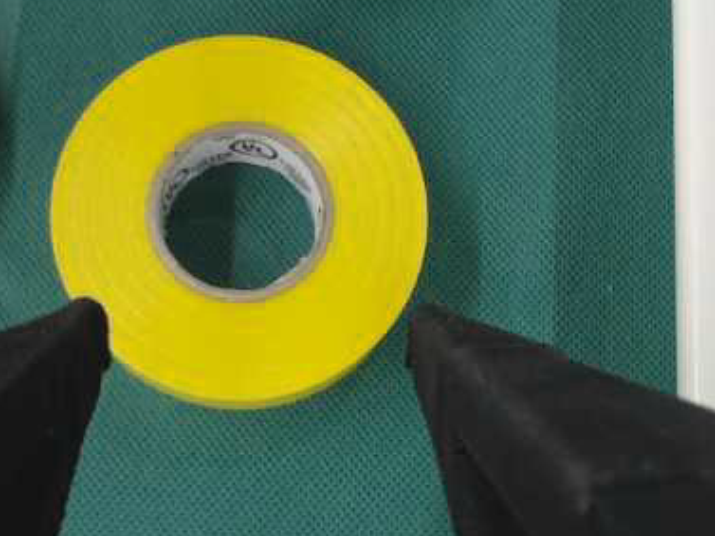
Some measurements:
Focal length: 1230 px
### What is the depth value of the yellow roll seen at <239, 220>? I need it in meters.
Approx. 0.259 m

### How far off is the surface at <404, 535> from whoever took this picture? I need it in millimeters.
Approx. 247 mm

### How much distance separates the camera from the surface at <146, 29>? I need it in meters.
Approx. 0.266 m

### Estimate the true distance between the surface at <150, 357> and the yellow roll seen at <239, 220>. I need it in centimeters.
Approx. 4.1 cm

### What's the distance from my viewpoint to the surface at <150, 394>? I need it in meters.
Approx. 0.248 m

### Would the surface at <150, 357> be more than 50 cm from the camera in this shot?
Nope

